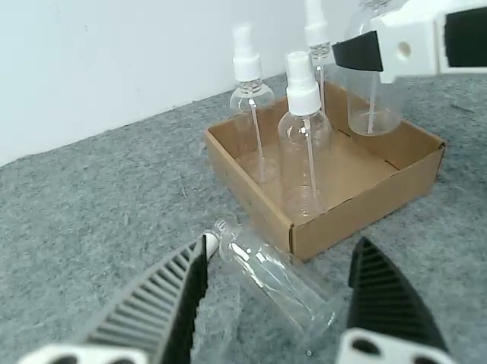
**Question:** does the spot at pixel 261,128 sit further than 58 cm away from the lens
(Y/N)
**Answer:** N

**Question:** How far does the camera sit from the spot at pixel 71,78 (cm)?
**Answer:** 41 cm

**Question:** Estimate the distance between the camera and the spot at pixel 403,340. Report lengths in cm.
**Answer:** 8 cm

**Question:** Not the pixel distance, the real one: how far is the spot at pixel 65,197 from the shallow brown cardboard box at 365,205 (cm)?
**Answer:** 30 cm

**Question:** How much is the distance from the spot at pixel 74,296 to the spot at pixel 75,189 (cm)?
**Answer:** 14 cm

